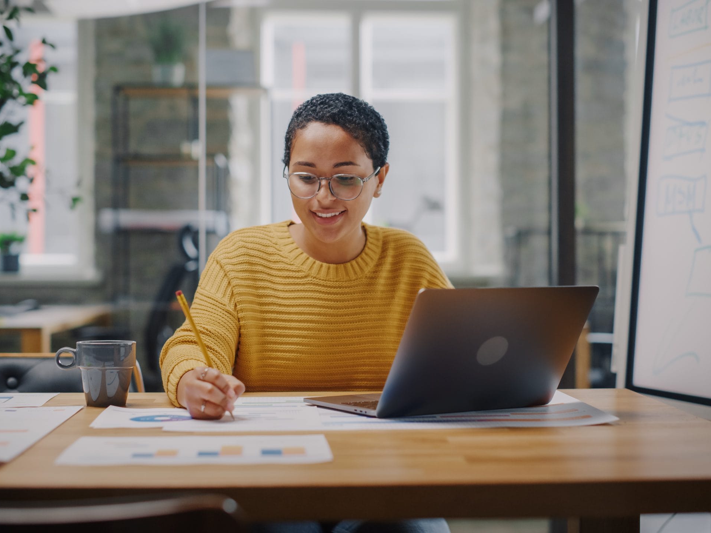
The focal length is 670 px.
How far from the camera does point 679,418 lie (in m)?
1.01

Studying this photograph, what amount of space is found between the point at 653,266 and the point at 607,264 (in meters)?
2.10

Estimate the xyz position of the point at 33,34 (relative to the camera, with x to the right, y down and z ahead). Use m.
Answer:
(-1.57, -1.13, 3.25)

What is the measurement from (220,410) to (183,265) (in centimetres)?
209

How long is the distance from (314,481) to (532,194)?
332cm

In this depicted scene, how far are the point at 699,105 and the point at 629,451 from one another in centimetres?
94

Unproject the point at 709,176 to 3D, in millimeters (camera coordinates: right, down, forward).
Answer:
(745, -189, 1405)

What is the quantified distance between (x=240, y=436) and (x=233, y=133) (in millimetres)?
2535

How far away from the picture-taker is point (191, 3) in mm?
3093

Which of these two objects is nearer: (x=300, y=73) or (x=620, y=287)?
(x=620, y=287)

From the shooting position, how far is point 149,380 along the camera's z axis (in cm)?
251

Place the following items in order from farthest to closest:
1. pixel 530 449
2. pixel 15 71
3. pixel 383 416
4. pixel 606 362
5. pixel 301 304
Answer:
pixel 606 362
pixel 15 71
pixel 301 304
pixel 383 416
pixel 530 449

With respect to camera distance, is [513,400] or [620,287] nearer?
[513,400]

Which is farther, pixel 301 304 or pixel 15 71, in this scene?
pixel 15 71

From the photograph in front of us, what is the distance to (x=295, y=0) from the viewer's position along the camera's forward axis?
354cm

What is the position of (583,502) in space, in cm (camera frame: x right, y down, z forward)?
(24, 25, 69)

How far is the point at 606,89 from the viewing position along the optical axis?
12.8 ft

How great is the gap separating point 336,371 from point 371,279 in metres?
0.21

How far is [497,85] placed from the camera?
395 cm

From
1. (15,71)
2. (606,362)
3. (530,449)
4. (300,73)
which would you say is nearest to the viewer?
(530,449)

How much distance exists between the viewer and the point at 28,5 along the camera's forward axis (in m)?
3.06

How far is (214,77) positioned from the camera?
10.2ft

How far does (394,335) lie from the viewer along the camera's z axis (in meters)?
1.40
